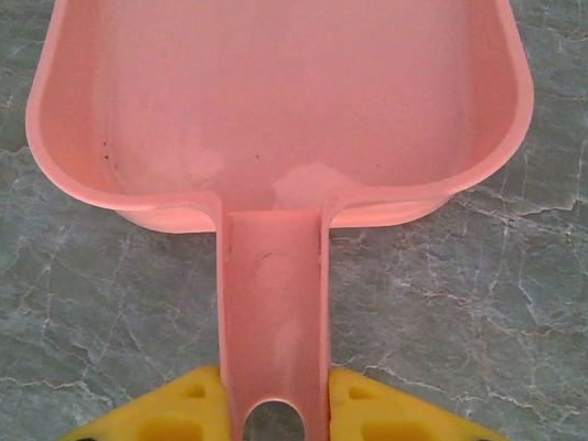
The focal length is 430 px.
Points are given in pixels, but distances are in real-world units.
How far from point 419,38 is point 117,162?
11.0cm

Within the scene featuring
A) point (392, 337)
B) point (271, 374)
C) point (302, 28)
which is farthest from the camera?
point (302, 28)

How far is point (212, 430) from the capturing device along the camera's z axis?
0.066m

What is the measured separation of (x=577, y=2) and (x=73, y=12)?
0.562 feet

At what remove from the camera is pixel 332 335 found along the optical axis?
5.00 inches

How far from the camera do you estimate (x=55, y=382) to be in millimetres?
127

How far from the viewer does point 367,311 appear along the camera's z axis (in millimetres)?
129

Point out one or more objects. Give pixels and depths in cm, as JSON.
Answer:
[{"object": "glossy pink dustpan", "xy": [280, 81], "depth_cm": 14.7}, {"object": "veined table", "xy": [479, 301], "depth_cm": 12.8}]

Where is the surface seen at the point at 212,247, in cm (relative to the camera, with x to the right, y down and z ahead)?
(-2.6, 0.9, 13.6)

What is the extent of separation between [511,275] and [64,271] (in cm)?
13.9

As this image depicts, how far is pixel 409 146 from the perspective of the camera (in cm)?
13.8

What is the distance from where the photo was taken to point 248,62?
150 millimetres

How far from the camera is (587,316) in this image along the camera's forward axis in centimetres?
12.5

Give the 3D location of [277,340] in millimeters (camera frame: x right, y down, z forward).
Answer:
(-4, 26, 95)

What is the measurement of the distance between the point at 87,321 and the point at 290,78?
103 mm

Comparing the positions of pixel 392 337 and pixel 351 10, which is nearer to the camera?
pixel 392 337

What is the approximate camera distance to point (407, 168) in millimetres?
136

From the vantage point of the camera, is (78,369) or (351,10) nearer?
(78,369)
